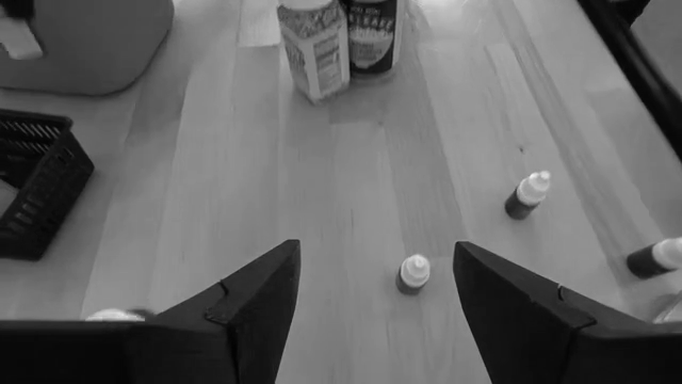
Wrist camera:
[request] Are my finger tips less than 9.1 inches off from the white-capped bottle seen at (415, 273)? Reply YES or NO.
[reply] YES
